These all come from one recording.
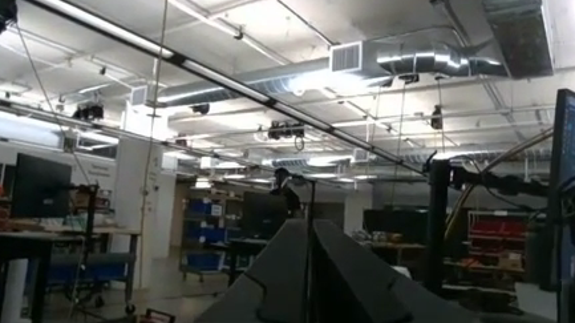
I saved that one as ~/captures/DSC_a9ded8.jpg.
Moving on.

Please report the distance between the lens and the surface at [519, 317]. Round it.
Close to 3 ft.
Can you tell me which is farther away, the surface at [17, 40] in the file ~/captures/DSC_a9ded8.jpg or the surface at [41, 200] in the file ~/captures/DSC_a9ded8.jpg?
That would be the surface at [17, 40] in the file ~/captures/DSC_a9ded8.jpg.
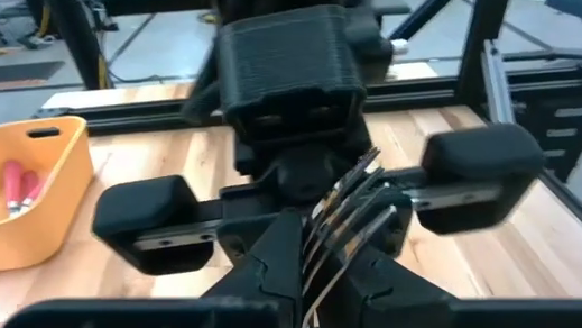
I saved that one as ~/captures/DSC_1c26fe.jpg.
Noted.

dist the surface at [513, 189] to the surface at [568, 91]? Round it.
Roughly 2 ft in a straight line.
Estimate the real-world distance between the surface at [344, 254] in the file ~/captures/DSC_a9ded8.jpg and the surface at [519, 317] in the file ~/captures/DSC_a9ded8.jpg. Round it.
4 ft
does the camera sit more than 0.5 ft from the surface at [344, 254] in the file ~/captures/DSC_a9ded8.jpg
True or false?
False
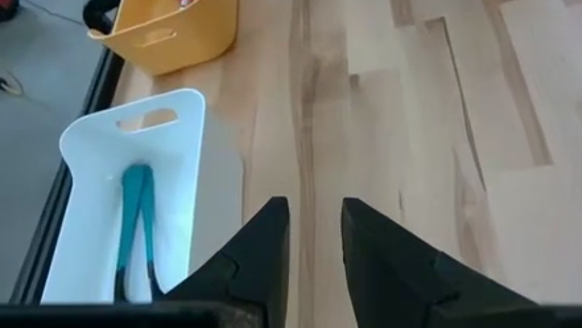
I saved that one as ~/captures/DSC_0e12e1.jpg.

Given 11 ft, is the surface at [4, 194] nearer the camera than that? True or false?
True
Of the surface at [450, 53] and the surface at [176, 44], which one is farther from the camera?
The surface at [176, 44] sits farther back.
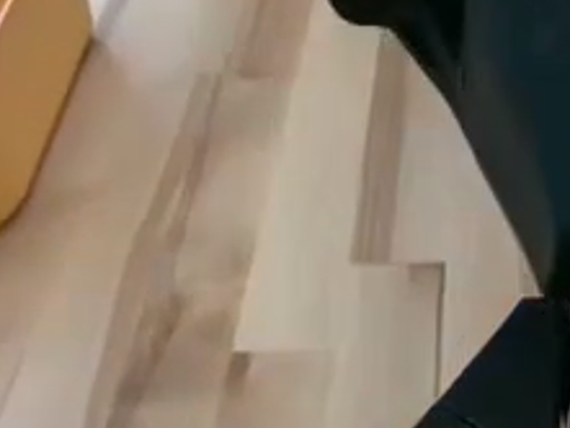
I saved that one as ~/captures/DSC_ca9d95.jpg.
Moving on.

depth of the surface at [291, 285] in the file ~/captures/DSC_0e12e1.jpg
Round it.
Somewhere near 1 ft.
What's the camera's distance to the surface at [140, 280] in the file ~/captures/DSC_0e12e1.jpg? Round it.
Estimated at 1 ft.
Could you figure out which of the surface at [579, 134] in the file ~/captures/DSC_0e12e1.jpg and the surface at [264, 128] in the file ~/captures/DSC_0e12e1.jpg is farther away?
The surface at [264, 128] in the file ~/captures/DSC_0e12e1.jpg, by depth.
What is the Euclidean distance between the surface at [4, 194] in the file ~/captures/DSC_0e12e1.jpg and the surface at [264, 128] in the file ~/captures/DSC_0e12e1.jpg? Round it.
roughly 6 ft
